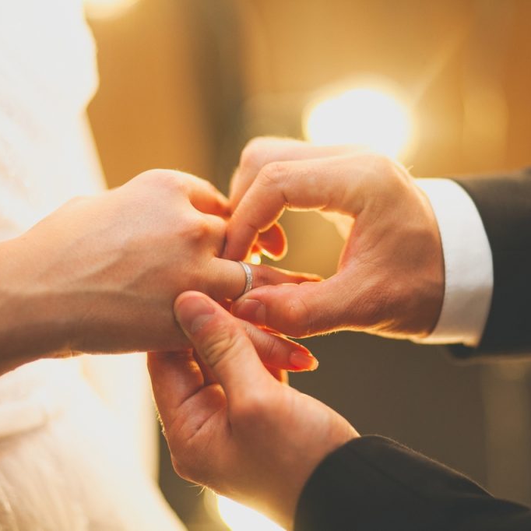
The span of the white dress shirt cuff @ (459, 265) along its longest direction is 0.085 meters.
